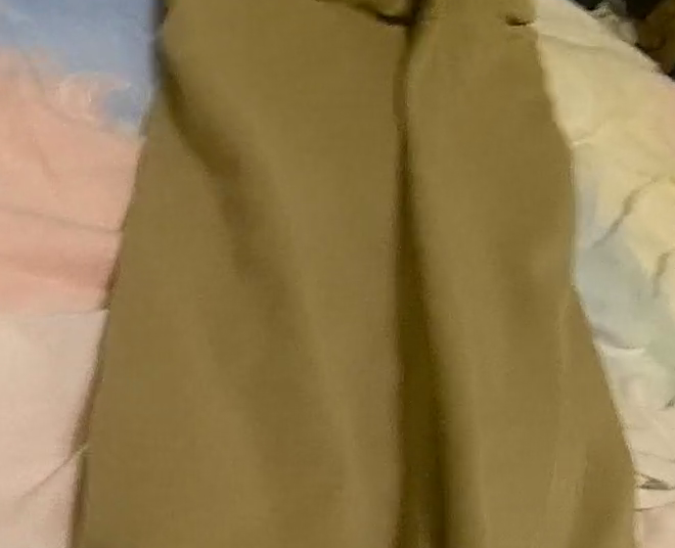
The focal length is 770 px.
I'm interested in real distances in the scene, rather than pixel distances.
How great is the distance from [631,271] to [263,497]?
0.292 metres

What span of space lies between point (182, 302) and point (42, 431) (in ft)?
0.167

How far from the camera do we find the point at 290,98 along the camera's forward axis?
26.0 centimetres

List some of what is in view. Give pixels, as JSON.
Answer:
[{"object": "khaki shirt", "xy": [343, 301]}]

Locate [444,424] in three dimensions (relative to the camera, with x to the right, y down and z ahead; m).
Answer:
(0.029, 0.039, 0.199)

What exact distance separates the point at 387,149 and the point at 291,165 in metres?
0.049

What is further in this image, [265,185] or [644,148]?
[644,148]

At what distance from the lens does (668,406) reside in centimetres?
32.7

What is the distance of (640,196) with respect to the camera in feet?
1.549

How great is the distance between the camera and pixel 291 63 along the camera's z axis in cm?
27.4

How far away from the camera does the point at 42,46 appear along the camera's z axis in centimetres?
22.6

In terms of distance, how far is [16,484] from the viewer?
139mm

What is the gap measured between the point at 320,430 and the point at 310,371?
0.016m

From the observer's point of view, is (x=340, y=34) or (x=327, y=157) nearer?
(x=327, y=157)

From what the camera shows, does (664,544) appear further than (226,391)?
Yes

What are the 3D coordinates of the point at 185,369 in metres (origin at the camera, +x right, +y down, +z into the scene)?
(-0.035, 0.022, 0.174)

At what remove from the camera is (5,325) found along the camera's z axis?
0.526 ft

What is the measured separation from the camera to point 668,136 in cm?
58.2
